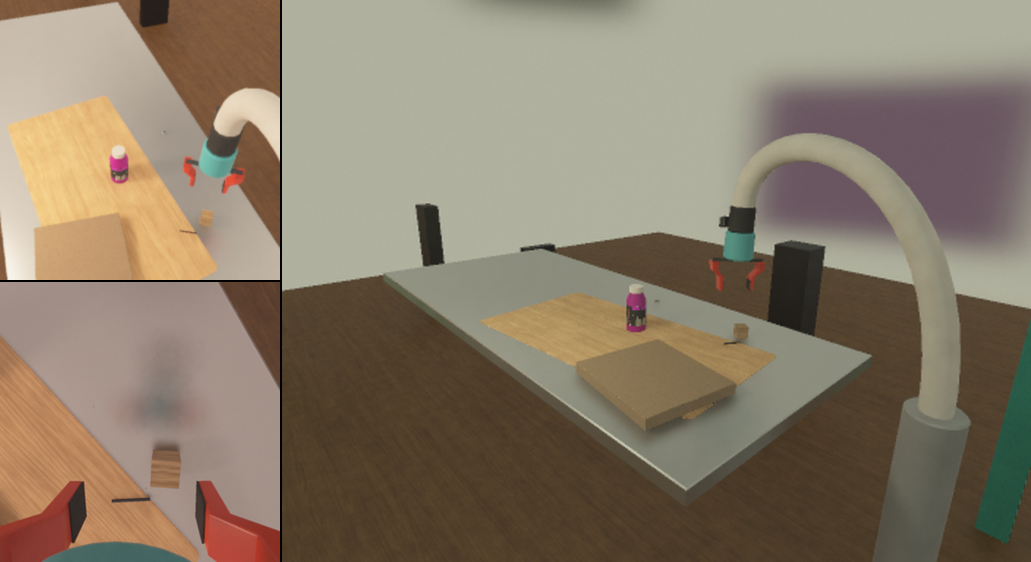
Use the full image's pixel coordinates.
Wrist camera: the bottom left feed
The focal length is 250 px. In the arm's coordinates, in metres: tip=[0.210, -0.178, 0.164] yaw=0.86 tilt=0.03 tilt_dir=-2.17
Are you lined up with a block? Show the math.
Block: at (165, 469)
Spot straight below the gripper: (151, 440)
Error right in the picture: about 0.014 m
Error up in the picture: about -0.017 m
Picture right, in the arm's axes = (cos(yaw), sin(yaw)) = (cos(0.86), sin(0.86)) = (0.652, 0.758)
Picture up, in the arm's axes = (-sin(yaw), cos(yaw)) = (-0.758, 0.652)
Move = error right * picture right + error up * picture up = 0.014 * (0.652, 0.758) + (-0.017) * (-0.758, 0.652) = (0.022, 0.000) m
Goal = tip + move = (0.210, -0.178) + (0.022, 0.000) = (0.232, -0.178) m
Length of the move = sqrt(0.022^2 + 0.000^2) = 0.022 m
Lined up (within 0.02 m)? 0.022 >= 0.02, so no
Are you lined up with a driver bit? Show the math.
Driver bit: at (131, 499)
Spot straight below the gripper: (151, 440)
Error right in the picture: about -0.021 m
Error up in the picture: about -0.060 m
Picture right, in the arm's axes = (cos(yaw), sin(yaw)) = (cos(0.86), sin(0.86)) = (0.652, 0.758)
Picture up, in the arm's axes = (-sin(yaw), cos(yaw)) = (-0.758, 0.652)
Move = error right * picture right + error up * picture up = -0.021 * (0.652, 0.758) + (-0.060) * (-0.758, 0.652) = (0.032, -0.055) m
Goal = tip + move = (0.210, -0.178) + (0.032, -0.055) = (0.242, -0.233) m
Length of the move = sqrt(0.032^2 + (-0.055)^2) = 0.064 m
Lined up (within 0.02 m)? 0.064 >= 0.02, so no
